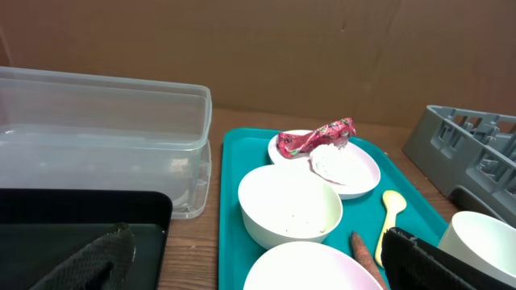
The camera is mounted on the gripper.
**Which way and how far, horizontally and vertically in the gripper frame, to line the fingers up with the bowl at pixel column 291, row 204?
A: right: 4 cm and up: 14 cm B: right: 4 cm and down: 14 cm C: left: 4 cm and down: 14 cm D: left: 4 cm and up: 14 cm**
B: right: 4 cm and down: 14 cm

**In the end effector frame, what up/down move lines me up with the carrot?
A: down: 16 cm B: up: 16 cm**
A: down: 16 cm

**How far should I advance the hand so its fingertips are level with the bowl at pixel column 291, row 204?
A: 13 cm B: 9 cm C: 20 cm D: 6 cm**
C: 20 cm

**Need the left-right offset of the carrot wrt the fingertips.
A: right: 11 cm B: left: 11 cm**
A: right: 11 cm

